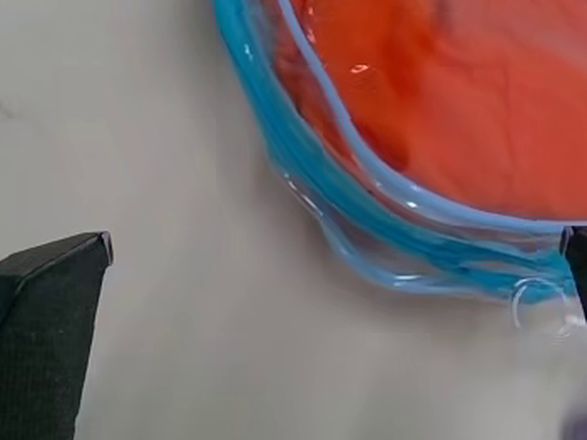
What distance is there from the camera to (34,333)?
7.6cm

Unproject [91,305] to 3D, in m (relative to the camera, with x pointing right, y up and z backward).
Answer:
(-0.029, -0.012, -0.097)

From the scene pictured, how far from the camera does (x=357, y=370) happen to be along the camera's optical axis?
201mm

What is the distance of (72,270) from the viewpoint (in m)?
0.089

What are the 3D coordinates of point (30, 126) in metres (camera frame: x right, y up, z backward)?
(-0.105, 0.038, -0.265)

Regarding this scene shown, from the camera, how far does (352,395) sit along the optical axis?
197 mm

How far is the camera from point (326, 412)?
7.67 inches

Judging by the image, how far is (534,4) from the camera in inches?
9.40

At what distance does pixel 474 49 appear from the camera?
216 mm

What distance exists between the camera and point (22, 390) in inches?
2.84

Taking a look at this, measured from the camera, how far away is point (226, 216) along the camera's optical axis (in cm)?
23.4
